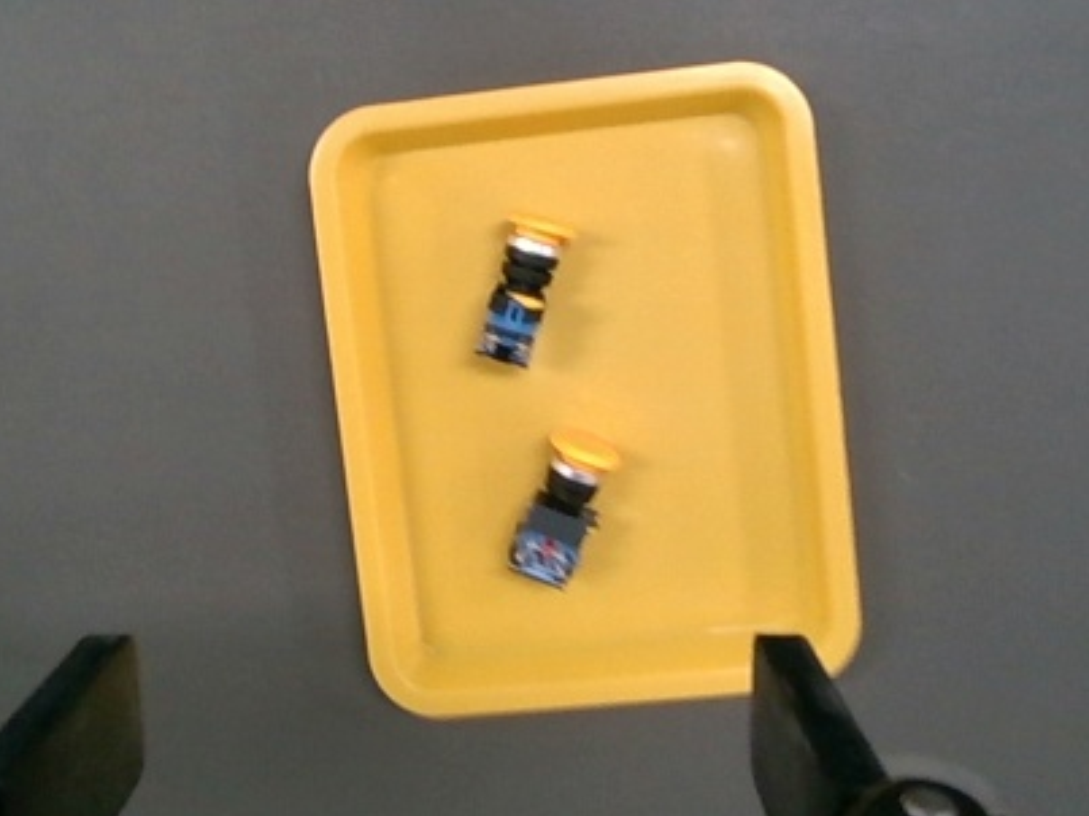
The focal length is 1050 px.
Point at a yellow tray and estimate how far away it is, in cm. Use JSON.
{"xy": [687, 339], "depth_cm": 57.8}
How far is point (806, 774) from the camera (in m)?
0.119
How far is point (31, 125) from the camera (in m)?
0.601
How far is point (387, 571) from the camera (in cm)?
57.3
